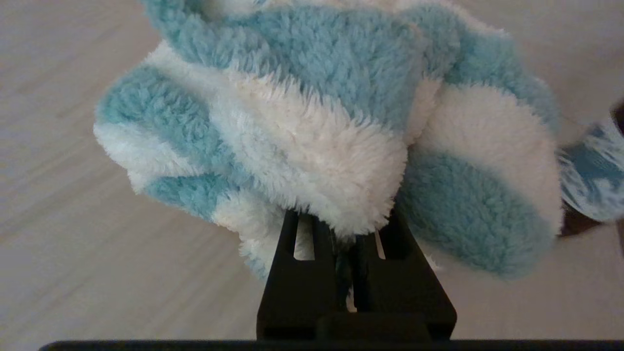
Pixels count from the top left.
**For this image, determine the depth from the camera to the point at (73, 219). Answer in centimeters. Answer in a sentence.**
The picture puts the point at (73, 219) at a depth of 17.1 cm.

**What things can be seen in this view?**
A fluffy blue and white cloth, a black gripper, a pale surface, and part of a dark object with something blue and white at the right edge.

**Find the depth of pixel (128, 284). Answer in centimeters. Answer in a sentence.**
In camera coordinates, pixel (128, 284) has a depth of 16.0 cm.

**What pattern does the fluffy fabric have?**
Wide stripes

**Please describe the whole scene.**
A black gripper reaches up from the bottom of the view and meets a bunched, fluffy blue and white cloth. Behind it is a pale, blurry surface with faint streaks, and something dark with a blue and white part shows at the right edge. The lighting is fairly dim.

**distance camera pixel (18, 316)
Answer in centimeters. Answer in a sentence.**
Pixel (18, 316) sits 14.2 cm from the camera.

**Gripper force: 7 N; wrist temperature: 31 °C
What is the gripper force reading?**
The gripper force reading is 7 N.

